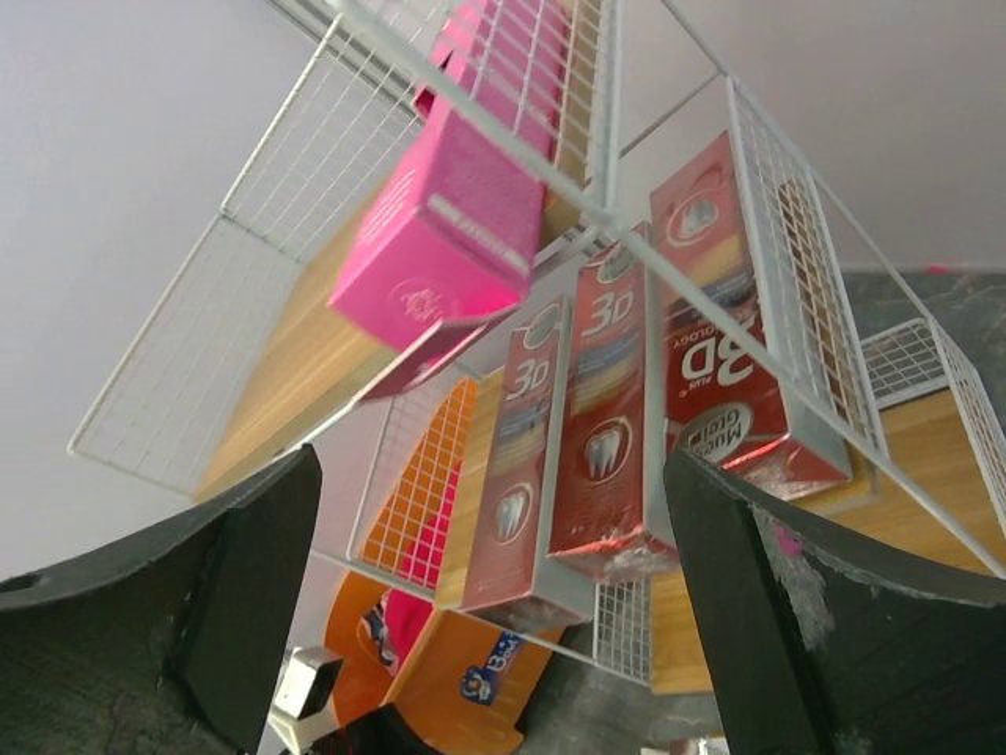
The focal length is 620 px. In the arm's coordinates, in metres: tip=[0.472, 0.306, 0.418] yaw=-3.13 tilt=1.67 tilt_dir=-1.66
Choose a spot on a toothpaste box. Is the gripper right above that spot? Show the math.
Toothpaste box: pixel (613, 535)
Going straight down, the gripper lands at: (492, 464)
Offset right in the image ≈ -0.041 m (measured in the arm's xy plane; from this camera angle, the point appears right of the landing spot)
Offset up in the image ≈ 0.048 m (measured in the arm's xy plane; from this camera angle, the point appears below the landing spot)
Image right, in the arm's axes = (cos(yaw), sin(yaw)) = (cos(-3.13), sin(-3.13)) = (-1.000, -0.012)
Image up, in the arm's axes = (-sin(yaw), cos(yaw)) = (0.012, -1.000)
Move = offset right · image right + offset up · image up = -0.041 · (-1.000, -0.012) + 0.048 · (0.012, -1.000) = (0.042, -0.048) m
New position = tip + move = (0.472, 0.306) + (0.042, -0.048) = (0.514, 0.258) m
Length of the move = √(0.042² + (-0.048)²) = 0.064 m
Lined up (within 0.02 m)? 0.064 ≥ 0.02, so no
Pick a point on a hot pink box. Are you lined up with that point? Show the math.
Hot pink box: pixel (445, 247)
Going straight down, the gripper lands at: (492, 464)
Offset right in the image ≈ 0.031 m (measured in the arm's xy plane; from this camera angle, the point appears left of the landing spot)
Offset up in the image ≈ 0.015 m
Image right, in the arm's axes = (cos(yaw), sin(yaw)) = (cos(-3.13), sin(-3.13)) = (-1.000, -0.012)
Image up, in the arm's axes = (-sin(yaw), cos(yaw)) = (0.012, -1.000)
Move = offset right · image right + offset up · image up = 0.031 · (-1.000, -0.012) + 0.015 · (0.012, -1.000) = (-0.031, -0.015) m
New position = tip + move = (0.472, 0.306) + (-0.031, -0.015) = (0.441, 0.291) m
Length of the move = √((-0.031)² + (-0.015)²) = 0.034 m
Lined up (within 0.02 m)? 0.034 ≥ 0.02, so no
